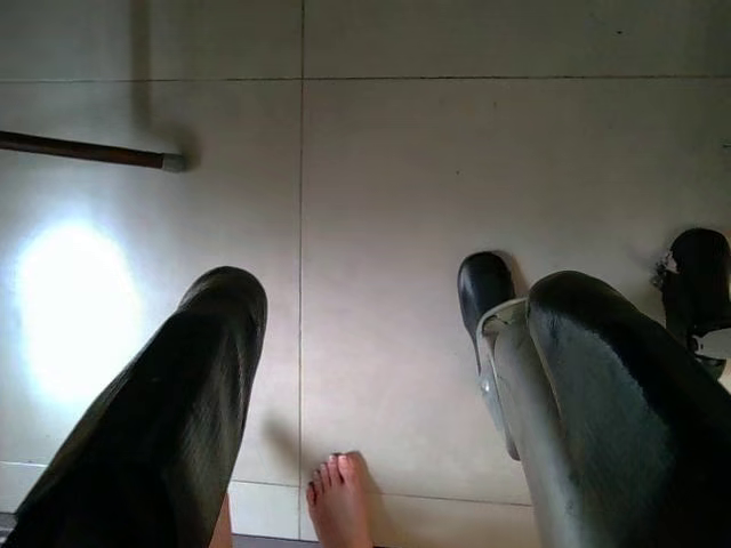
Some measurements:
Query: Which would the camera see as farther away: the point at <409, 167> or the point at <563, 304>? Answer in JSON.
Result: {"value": "point at <409, 167>"}
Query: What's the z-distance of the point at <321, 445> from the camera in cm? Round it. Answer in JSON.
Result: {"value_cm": 70}
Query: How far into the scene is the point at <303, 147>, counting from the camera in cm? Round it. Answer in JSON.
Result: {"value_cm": 64}
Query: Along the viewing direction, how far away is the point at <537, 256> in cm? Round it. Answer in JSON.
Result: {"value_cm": 62}
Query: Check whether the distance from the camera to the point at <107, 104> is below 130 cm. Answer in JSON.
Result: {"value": true}
